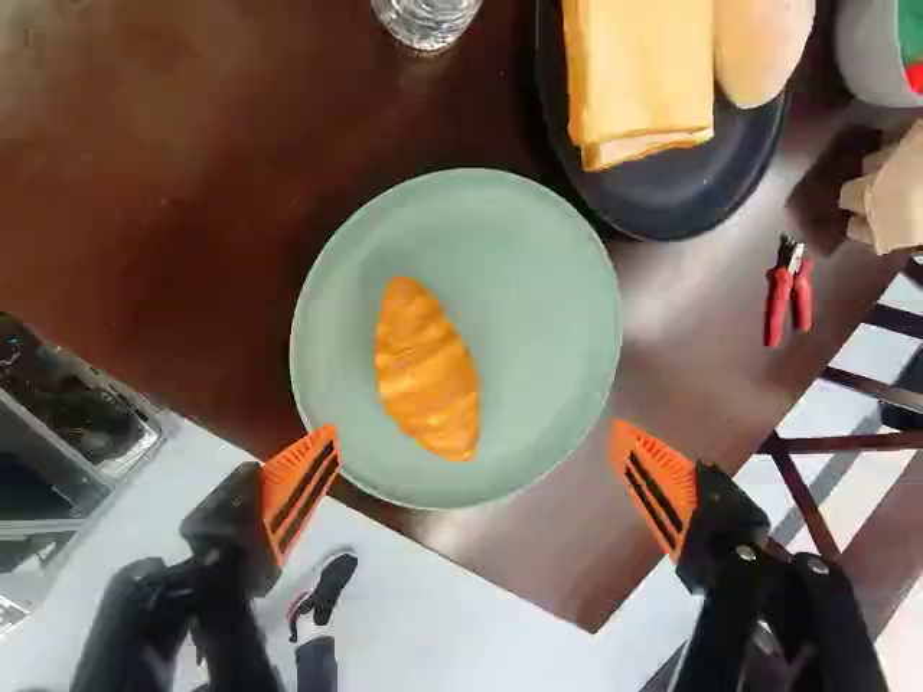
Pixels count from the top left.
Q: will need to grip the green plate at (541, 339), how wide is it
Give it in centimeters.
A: 25.2 centimeters
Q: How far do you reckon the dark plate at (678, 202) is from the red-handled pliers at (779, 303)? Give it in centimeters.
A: 19.2 centimeters
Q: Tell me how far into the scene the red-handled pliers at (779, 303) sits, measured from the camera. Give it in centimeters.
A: 37.3 centimeters
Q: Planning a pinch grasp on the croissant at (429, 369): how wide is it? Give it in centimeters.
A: 6.6 centimeters
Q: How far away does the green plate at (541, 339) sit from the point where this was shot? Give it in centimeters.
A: 28.3 centimeters
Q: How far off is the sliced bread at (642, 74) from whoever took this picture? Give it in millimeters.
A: 214 millimeters
